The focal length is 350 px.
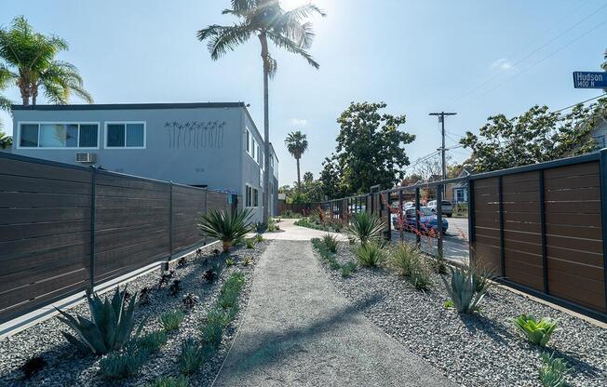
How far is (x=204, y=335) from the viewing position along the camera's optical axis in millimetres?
3639

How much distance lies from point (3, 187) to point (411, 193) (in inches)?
340

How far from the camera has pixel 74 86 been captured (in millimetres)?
22234

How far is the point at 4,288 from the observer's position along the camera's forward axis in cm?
354

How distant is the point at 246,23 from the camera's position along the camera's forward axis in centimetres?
1656

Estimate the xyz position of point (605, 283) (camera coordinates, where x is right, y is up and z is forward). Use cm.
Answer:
(332, -99, 384)

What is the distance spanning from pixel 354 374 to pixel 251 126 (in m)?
19.5

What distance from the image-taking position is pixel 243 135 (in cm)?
1794

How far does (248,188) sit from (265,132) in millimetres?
3878

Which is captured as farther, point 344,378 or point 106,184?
point 106,184

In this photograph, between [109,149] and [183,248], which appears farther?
[109,149]

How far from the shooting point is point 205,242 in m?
11.7

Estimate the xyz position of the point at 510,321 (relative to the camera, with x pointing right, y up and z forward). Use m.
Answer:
(2.45, -1.52, 4.14)

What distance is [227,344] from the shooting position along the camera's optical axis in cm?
363

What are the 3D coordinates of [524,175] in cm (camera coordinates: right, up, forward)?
(334, 27, 528)

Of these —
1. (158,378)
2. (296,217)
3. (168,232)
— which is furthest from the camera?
(296,217)

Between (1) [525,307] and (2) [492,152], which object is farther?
(2) [492,152]

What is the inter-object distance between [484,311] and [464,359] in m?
1.55

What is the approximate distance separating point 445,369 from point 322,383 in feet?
3.64

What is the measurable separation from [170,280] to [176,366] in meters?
3.50

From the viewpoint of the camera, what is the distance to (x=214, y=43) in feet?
53.2

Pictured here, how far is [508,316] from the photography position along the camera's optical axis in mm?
4355

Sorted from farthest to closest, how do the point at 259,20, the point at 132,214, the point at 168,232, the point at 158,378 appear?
the point at 259,20 → the point at 168,232 → the point at 132,214 → the point at 158,378
